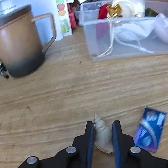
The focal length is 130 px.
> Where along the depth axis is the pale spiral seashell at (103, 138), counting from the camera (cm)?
About 11.3 cm
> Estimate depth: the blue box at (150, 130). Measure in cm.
About 11.3 cm
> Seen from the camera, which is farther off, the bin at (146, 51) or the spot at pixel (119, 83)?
The bin at (146, 51)
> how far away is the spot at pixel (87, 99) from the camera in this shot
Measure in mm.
About 167 mm
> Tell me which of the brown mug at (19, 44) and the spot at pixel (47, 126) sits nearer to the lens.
The spot at pixel (47, 126)
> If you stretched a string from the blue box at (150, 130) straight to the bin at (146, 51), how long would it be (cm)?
About 14.7 cm
